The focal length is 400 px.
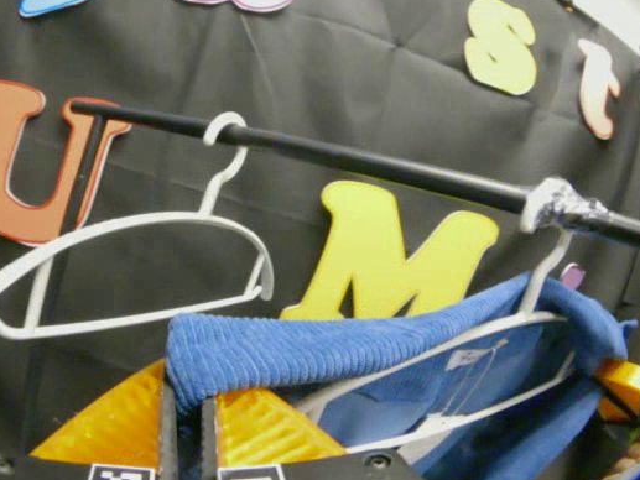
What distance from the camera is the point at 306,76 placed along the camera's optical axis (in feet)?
1.909

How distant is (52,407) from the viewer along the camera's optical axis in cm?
56.0

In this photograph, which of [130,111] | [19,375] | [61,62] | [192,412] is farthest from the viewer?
[19,375]

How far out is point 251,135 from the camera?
26.9cm

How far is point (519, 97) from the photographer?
0.673 metres

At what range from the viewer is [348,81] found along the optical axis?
0.597 meters

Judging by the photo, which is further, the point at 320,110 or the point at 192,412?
the point at 320,110

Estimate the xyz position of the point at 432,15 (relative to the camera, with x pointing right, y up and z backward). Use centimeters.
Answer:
(25.3, 45.4, -62.3)

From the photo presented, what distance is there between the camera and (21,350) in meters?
0.538

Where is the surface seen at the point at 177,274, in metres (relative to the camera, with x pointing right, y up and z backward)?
(-0.207, -0.061, -0.558)

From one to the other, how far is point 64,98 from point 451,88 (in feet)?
2.173

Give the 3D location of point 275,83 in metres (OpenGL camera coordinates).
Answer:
(-0.059, 0.275, -0.572)

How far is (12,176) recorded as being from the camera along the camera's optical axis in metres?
0.480

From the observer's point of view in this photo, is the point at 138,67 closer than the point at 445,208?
Yes

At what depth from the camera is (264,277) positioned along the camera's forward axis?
0.434m

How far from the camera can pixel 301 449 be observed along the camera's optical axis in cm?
9.2

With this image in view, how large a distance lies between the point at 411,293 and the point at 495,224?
7.97 inches

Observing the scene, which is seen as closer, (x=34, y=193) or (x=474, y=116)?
(x=34, y=193)

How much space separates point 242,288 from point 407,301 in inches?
10.61

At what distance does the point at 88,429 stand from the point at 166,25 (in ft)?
2.138

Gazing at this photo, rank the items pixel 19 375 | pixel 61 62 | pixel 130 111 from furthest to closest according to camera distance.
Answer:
pixel 19 375, pixel 61 62, pixel 130 111

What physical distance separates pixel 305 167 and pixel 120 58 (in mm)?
356

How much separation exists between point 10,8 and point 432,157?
2.641 ft
